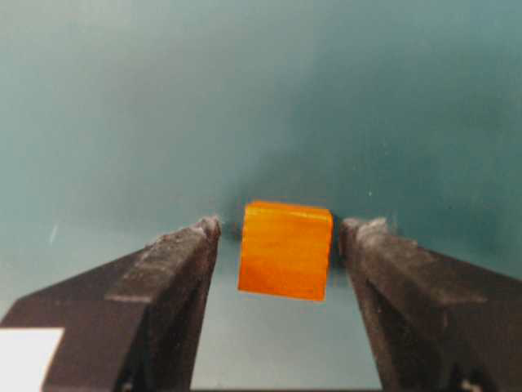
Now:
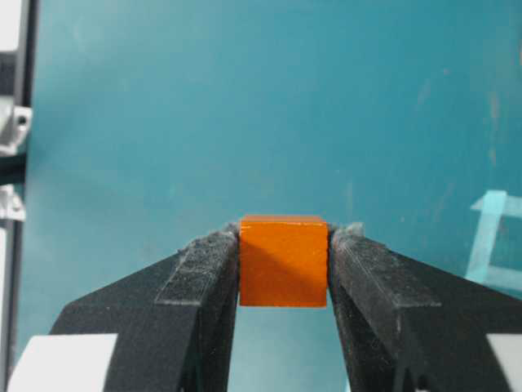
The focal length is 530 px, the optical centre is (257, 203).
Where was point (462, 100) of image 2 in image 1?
out of view
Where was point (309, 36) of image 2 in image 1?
out of view
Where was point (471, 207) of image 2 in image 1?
out of view
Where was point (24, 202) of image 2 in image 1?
out of view
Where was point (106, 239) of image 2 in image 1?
out of view
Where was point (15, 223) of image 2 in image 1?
out of view
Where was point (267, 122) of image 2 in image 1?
[239, 155]
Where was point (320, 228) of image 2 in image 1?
moved
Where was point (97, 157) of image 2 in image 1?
out of view
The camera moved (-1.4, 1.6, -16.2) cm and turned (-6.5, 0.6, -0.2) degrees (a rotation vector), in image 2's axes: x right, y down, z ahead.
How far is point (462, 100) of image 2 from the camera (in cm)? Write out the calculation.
Same point in image 1: out of view, so can't triangulate
Depth ≈ 31.4 cm
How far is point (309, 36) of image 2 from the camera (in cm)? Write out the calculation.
Same point in image 1: out of view, so can't triangulate
Depth ≈ 31.3 cm
